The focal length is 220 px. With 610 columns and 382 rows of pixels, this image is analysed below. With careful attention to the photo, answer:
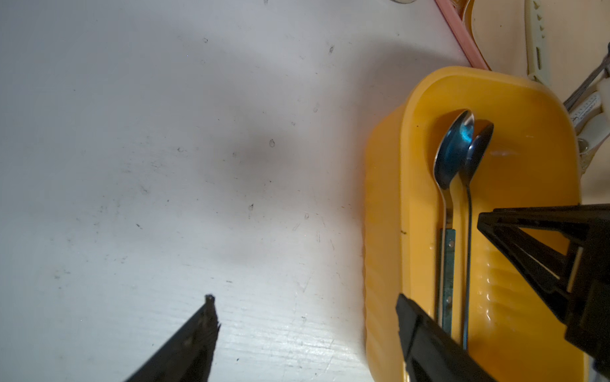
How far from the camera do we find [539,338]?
192mm

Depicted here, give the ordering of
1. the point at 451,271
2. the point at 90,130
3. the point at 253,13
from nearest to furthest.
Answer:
the point at 90,130
the point at 253,13
the point at 451,271

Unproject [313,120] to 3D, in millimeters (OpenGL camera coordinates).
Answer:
(7, 55, -182)

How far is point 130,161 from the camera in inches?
5.82

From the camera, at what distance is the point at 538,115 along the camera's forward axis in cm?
17.2

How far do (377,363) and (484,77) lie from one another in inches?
7.95

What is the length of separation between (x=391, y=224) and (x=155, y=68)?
7.40 inches

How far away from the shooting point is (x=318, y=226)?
183mm

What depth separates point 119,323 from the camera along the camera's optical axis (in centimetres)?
14.7

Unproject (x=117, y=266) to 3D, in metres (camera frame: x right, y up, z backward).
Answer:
(-0.122, -0.046, -0.146)

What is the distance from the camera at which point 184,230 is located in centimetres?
15.7

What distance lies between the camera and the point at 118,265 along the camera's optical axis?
146 millimetres

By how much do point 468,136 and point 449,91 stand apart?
1.79 inches

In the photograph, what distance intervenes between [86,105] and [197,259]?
0.385 ft

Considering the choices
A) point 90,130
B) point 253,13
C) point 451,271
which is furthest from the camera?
point 451,271

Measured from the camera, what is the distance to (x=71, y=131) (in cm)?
13.9

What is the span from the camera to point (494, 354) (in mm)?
211

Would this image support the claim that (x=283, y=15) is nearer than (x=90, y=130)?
No

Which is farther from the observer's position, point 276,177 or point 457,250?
point 457,250

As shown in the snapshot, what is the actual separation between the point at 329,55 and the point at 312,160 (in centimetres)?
8.6

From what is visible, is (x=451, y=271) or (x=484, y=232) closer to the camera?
(x=484, y=232)

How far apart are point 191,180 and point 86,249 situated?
0.238 ft

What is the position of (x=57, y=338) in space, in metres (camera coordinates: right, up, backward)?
(-0.150, -0.084, -0.138)
